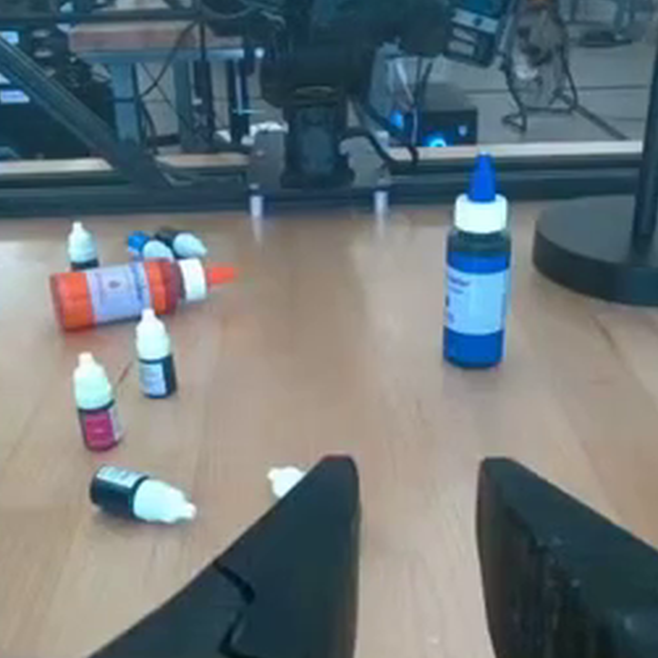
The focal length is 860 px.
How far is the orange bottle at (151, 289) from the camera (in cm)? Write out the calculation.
True size ≈ 12.0 cm
Edges: (52, 304), (234, 277)
Apparent size = sqrt((234 - 52)^2 + (304 - 277)^2) = 184 px
Depth = focal length * true size / apparent size = 860 * 12.0 / 184 = 56.1 cm
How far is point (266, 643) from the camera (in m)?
0.06
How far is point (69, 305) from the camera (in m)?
0.52
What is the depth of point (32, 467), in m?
0.41
